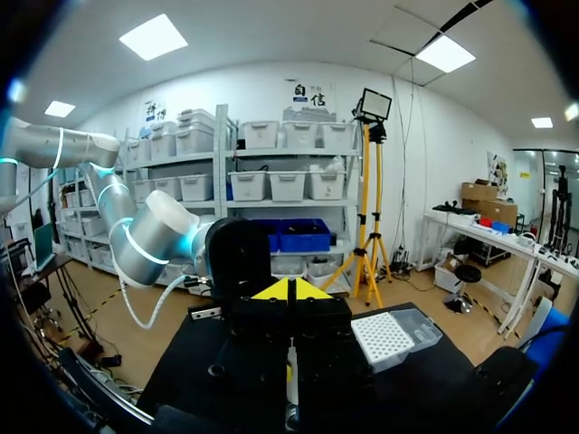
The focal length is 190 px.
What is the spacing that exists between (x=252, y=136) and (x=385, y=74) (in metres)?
2.060

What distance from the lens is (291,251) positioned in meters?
1.537

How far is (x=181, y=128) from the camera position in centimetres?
139.8

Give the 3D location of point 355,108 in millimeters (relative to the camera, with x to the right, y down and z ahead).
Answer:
(727, -1216, 1942)

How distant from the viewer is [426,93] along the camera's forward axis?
1.923 meters

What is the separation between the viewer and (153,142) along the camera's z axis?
1.389m

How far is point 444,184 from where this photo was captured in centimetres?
215.3

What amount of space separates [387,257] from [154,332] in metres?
2.700

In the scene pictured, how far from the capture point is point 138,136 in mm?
1814

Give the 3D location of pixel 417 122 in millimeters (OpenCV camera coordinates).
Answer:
(1690, -1206, 1997)

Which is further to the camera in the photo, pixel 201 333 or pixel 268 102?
pixel 268 102

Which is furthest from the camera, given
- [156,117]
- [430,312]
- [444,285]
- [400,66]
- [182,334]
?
[156,117]

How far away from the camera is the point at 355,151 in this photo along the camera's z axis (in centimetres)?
146.3

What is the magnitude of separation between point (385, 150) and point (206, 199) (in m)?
2.046

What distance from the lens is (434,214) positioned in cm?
171.2

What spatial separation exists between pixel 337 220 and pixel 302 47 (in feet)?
6.671

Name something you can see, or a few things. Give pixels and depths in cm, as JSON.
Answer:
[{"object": "tip box", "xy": [393, 337], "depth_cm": 28.4}]

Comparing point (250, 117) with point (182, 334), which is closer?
point (182, 334)
